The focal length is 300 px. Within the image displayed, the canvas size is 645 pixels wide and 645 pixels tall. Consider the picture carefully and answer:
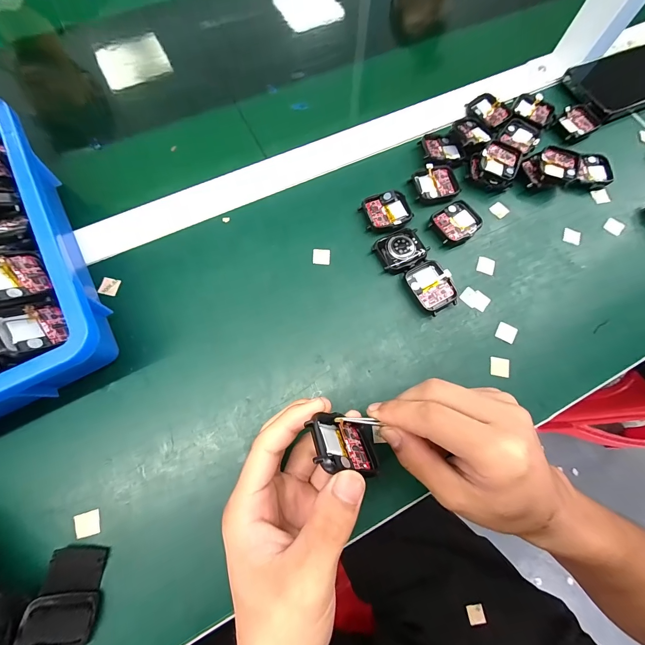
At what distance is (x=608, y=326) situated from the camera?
0.907 feet

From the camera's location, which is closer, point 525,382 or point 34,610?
point 34,610

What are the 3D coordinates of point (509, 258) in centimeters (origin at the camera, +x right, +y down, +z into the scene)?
(17.9, -6.2, 29.0)

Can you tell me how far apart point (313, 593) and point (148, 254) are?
284 mm

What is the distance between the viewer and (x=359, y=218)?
295 mm

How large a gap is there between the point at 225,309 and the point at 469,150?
0.293 m

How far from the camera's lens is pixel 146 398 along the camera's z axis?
24.4 cm

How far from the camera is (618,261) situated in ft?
0.962

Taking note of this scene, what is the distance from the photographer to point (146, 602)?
0.680 feet

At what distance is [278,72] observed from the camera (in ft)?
2.663

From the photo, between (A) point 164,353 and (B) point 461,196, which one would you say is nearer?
(A) point 164,353

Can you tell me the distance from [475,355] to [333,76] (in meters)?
0.838

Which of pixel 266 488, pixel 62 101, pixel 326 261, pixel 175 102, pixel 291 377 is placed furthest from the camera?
pixel 175 102

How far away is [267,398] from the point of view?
24.7 centimetres

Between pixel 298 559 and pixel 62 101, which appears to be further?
pixel 62 101

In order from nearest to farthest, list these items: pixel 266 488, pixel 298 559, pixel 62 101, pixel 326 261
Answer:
pixel 298 559 → pixel 266 488 → pixel 326 261 → pixel 62 101

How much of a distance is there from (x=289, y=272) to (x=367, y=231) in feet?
0.279

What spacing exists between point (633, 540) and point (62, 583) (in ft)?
1.330

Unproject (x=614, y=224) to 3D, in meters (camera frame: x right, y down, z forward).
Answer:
(0.292, -0.098, 0.303)

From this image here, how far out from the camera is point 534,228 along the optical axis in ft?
0.993

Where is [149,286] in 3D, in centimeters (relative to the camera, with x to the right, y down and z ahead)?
(-15.6, -3.3, 27.4)

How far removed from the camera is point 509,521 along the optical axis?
0.180 meters

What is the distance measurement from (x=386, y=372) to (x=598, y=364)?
19.2 centimetres
